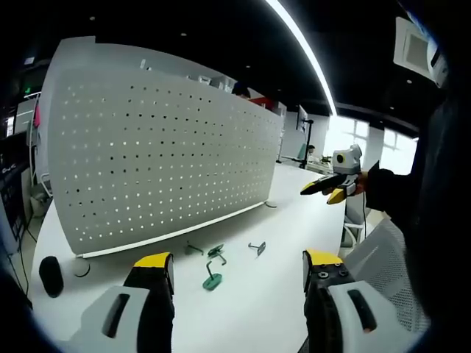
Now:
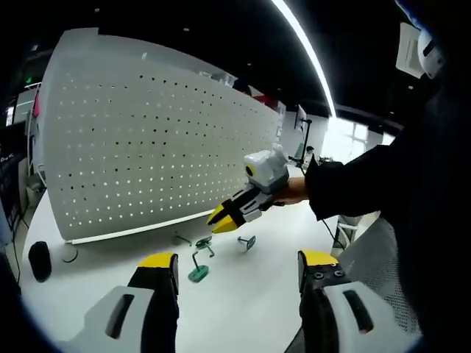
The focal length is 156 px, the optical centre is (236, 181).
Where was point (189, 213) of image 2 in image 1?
[199, 222]
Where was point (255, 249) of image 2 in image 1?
[266, 255]
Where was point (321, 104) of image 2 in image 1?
[322, 102]
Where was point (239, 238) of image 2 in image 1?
[249, 245]
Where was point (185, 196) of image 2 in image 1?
[194, 206]
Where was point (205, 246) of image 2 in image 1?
[217, 255]
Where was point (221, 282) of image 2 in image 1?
[235, 289]
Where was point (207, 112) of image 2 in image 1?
[213, 122]
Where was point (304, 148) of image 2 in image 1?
[306, 148]
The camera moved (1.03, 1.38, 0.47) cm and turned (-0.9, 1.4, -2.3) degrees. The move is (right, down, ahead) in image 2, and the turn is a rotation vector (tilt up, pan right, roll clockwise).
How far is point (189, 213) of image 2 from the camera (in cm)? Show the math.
In image 1: (199, 222)
Lens distortion: small
With the camera's turn undone = (199, 222) rotated by (0.9, -1.4, 2.3) degrees = (194, 218)
Shift in x = 194 − 189 = 5 px, too small to triangulate
Depth ≈ 40.8 cm
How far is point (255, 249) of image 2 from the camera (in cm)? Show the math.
In image 1: (266, 255)
Lens distortion: too large to triangulate
Depth ≈ 34.3 cm
